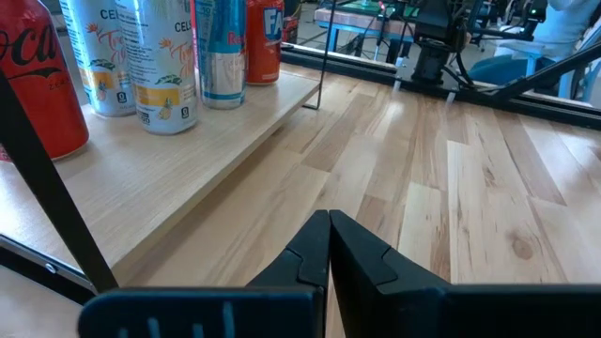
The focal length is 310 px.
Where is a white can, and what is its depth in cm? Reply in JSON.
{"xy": [155, 20], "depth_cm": 23.3}
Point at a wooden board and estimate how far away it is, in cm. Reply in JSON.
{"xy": [141, 175], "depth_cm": 24.0}
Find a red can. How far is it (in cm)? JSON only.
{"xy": [32, 60], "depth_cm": 20.2}
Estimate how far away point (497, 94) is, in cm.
59.7
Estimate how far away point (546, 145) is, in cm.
47.6
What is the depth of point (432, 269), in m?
0.249
